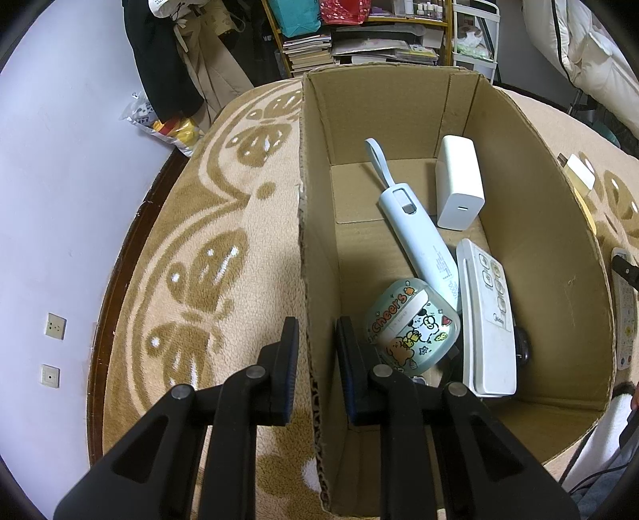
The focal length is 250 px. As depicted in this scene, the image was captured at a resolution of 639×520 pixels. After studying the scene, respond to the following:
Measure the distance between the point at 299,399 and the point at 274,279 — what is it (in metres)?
0.104

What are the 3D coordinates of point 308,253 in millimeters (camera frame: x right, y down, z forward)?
(-3, -3, 90)

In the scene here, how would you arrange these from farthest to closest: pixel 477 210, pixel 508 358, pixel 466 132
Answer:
pixel 466 132 > pixel 477 210 > pixel 508 358

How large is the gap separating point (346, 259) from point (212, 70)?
0.997 meters

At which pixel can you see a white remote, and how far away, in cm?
(485, 320), 12.1 cm

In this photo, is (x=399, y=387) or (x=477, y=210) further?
(x=477, y=210)

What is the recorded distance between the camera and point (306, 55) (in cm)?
73.1

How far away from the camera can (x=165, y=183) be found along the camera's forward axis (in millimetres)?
982

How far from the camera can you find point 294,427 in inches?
6.21

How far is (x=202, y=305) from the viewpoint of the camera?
0.229 meters

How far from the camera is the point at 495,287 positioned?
0.137m

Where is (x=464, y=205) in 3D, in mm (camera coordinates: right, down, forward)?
(111, -41, 157)

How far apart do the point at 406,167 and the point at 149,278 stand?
32.5cm

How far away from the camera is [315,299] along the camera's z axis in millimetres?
91

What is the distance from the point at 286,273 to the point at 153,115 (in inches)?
38.26

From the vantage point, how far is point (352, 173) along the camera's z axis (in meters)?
0.230

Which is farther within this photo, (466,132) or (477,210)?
(466,132)

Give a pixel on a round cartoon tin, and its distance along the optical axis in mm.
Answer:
(411, 327), 134 mm

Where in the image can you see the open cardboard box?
[315,223]

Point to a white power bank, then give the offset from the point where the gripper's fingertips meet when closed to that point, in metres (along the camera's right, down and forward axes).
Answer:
(457, 187), offset (0.101, -0.087, 0.019)

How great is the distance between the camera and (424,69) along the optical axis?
0.430ft
